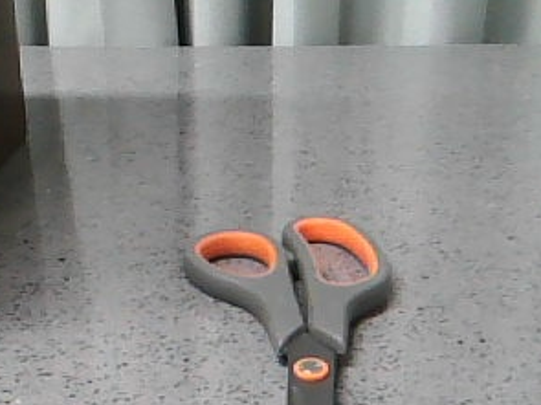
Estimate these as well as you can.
Question: I'm trying to tell which is farther from the camera, the spot at pixel 345,383 or the spot at pixel 63,288.
Answer: the spot at pixel 63,288

Question: I want to know how far the spot at pixel 178,2 is from the camera. Use centimetres.
Answer: 74.3 cm

Question: Tell me the distance from the viewpoint to the spot at pixel 8,195. Use centimetres.
Answer: 43.9 cm

